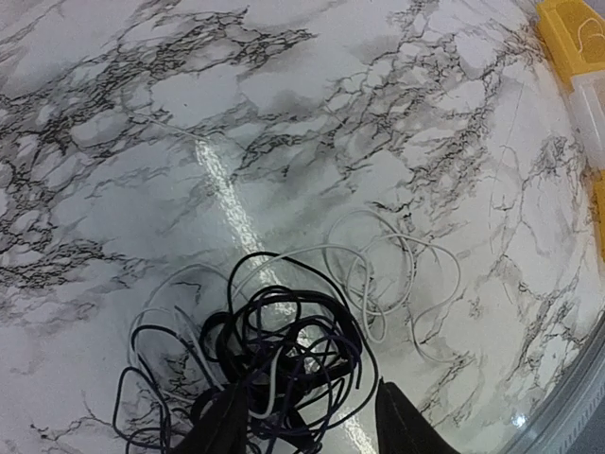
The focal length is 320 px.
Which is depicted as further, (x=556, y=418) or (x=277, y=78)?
(x=556, y=418)

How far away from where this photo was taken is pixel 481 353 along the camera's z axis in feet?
0.69

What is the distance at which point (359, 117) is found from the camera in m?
0.21

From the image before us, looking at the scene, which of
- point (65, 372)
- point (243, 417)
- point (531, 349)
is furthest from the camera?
point (531, 349)

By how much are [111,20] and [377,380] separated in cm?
31.8

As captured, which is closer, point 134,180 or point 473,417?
point 134,180

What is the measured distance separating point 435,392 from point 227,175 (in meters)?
0.20

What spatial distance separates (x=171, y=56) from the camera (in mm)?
179

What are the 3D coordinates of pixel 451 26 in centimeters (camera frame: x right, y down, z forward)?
(14.2, -20.6, 24.9)

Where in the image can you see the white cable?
(402, 274)

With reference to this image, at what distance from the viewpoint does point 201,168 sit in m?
0.18

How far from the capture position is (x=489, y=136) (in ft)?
0.78

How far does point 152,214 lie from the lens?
166 mm

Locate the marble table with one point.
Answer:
(284, 113)

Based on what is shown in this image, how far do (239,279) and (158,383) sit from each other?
7.9 cm

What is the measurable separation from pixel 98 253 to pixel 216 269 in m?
0.07

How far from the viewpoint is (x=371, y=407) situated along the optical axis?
18.4 centimetres

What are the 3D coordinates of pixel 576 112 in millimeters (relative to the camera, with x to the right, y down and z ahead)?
(346, -157, 291)

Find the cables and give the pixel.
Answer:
[274,354]

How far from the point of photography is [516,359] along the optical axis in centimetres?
21.9
